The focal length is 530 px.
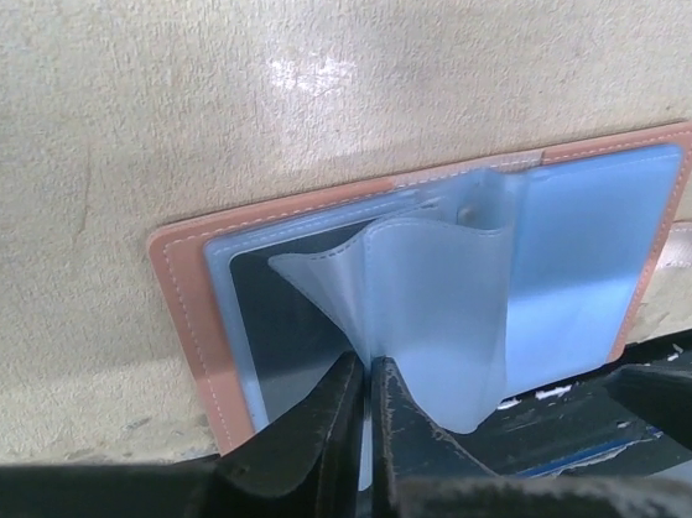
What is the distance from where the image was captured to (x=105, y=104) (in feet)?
0.346

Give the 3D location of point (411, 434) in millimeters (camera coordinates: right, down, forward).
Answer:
(11, 29, 86)

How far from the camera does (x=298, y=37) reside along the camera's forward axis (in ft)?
0.355

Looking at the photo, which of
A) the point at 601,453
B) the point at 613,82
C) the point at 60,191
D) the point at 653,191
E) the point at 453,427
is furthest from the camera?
the point at 601,453

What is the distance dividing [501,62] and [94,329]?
11.7cm

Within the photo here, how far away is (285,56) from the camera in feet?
0.360

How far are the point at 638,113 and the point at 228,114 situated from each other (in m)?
0.113

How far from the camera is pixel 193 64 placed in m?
0.106

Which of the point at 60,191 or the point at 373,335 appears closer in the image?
the point at 60,191

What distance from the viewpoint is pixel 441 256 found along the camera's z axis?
0.469ft

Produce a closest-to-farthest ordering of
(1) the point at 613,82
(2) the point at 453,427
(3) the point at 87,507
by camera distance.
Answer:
1. (3) the point at 87,507
2. (1) the point at 613,82
3. (2) the point at 453,427

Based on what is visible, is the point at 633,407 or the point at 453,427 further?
the point at 453,427

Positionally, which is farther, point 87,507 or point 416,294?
point 416,294

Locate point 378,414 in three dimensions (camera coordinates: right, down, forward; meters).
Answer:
(0.006, 0.028, 0.096)

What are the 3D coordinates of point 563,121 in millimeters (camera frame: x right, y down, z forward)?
(59, -37, 140)

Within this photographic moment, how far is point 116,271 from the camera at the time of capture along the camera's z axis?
12.6cm

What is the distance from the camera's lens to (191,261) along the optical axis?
0.130m

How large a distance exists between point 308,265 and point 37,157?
6.1 centimetres

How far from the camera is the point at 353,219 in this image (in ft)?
0.438

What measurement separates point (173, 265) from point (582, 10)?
114 mm

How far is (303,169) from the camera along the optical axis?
125mm

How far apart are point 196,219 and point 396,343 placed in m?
0.064

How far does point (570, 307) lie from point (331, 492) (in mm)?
127
